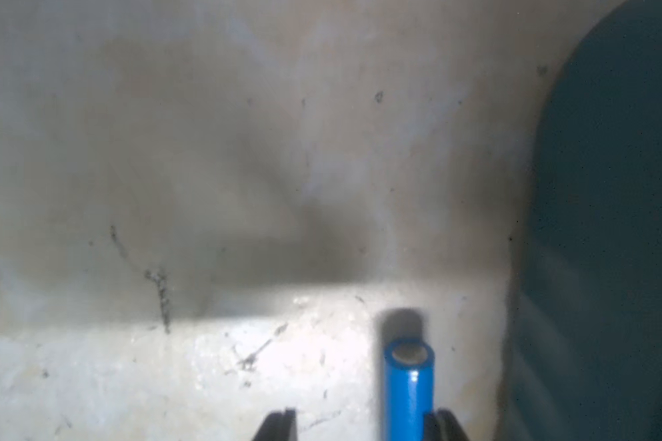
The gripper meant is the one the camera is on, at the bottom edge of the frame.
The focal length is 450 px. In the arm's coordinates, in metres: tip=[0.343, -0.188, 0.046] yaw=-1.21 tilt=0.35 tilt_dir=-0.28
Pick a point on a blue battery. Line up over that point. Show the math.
Blue battery: at (403, 428)
Spot straight below the gripper: (350, 349)
Error right in the picture ≈ 0.012 m
Error up in the picture ≈ -0.015 m
Picture right, in the arm's axes = (cos(yaw), sin(yaw)) = (cos(-1.21), sin(-1.21)) = (0.353, -0.936)
Picture up, in the arm's axes = (-sin(yaw), cos(yaw)) = (0.936, 0.353)
Move = error right × picture right + error up × picture up = 0.012 × (0.353, -0.936) + (-0.015) × (0.936, 0.353) = (-0.010, -0.017) m
New position = tip + move = (0.343, -0.188) + (-0.010, -0.017) = (0.333, -0.205) m
Distance to move = √((-0.010)² + (-0.017)²) = 0.01972 m
Lined up to begin with (within 0.02 m)? 0.01972 < 0.02, so yes
